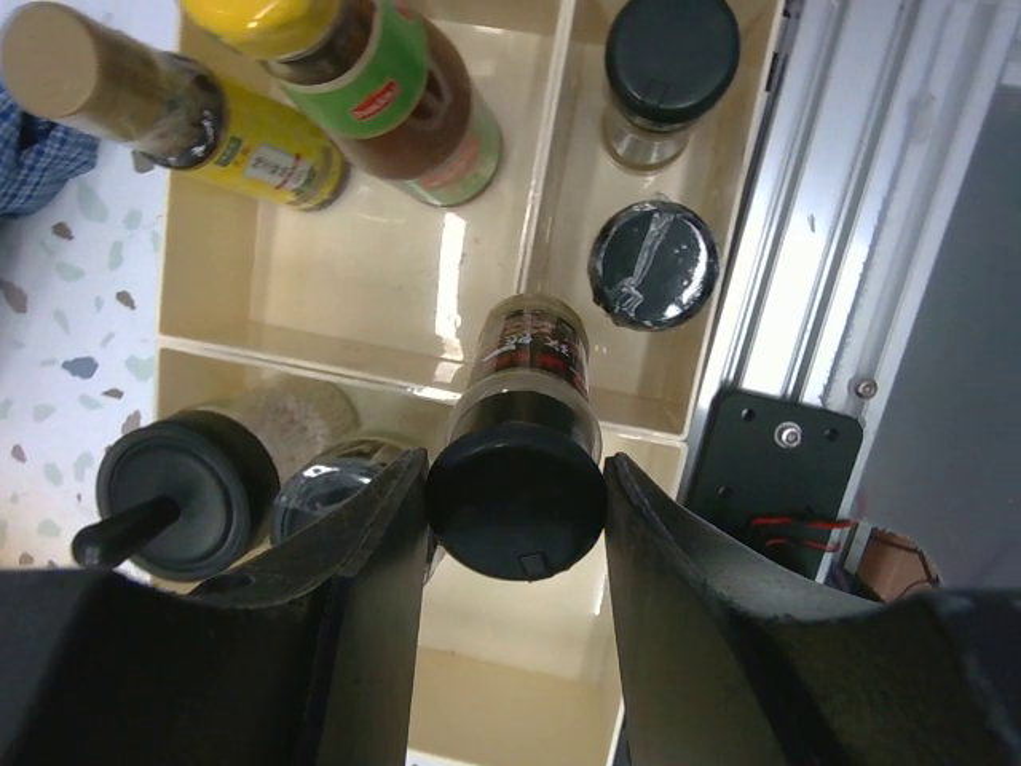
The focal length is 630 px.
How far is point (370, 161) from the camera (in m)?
0.198
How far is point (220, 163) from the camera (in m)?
0.218
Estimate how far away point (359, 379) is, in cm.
25.5
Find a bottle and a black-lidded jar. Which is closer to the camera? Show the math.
Bottle: at (75, 72), depth ≈ 16.0 cm
Black-lidded jar: at (672, 48), depth ≈ 18.7 cm
Depths: 16.0 < 18.7
Closer to the camera: bottle
